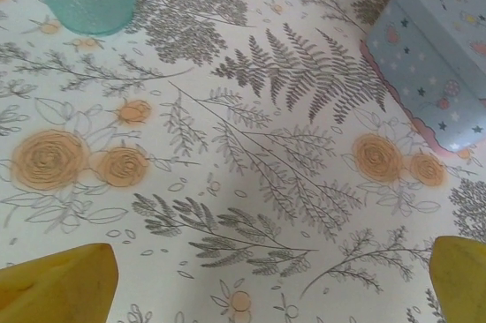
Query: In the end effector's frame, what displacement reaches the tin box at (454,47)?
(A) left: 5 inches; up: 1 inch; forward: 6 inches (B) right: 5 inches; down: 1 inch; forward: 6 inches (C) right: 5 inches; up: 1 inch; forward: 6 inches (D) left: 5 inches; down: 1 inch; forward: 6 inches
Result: (C)
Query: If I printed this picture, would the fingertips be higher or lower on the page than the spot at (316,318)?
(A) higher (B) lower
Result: (A)
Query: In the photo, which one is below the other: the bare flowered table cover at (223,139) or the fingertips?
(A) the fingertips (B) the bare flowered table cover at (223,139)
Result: (A)
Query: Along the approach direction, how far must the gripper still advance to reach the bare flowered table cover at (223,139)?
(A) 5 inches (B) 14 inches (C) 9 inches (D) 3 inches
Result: (A)
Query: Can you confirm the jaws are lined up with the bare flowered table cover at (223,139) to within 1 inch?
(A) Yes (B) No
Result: (B)
